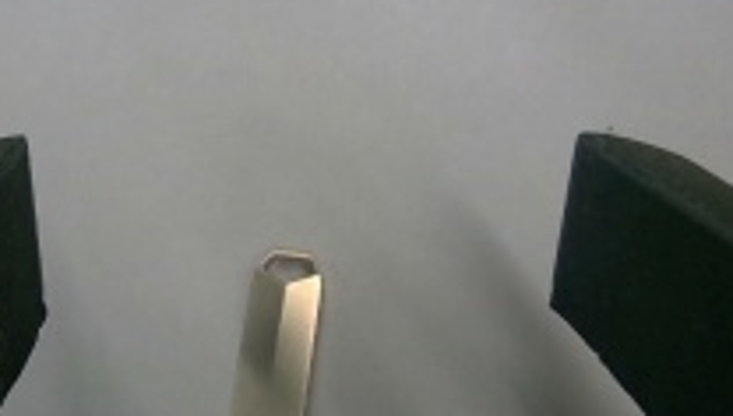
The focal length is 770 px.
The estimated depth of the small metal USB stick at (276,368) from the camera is 12.8 centimeters.
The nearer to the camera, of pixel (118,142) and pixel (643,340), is pixel (643,340).
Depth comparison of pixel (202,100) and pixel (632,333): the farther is pixel (202,100).
